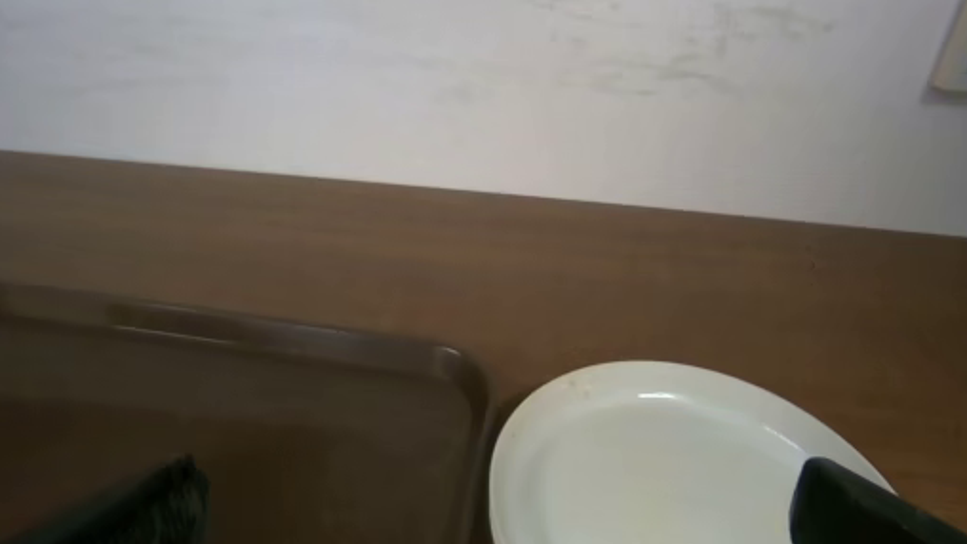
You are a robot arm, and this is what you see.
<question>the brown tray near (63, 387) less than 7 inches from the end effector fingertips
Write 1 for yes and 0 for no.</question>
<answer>0</answer>
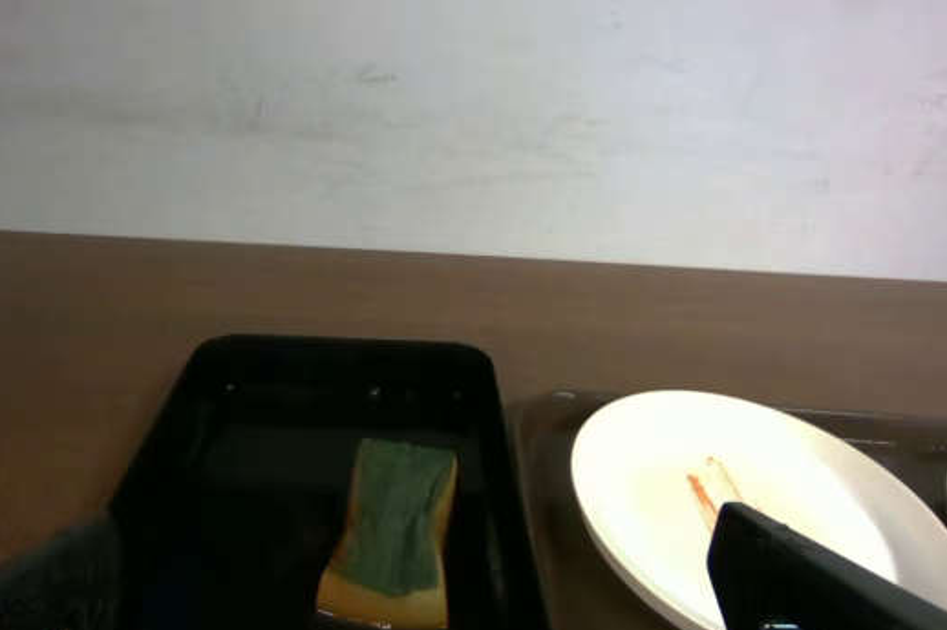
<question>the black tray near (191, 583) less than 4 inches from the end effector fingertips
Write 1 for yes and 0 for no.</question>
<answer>0</answer>
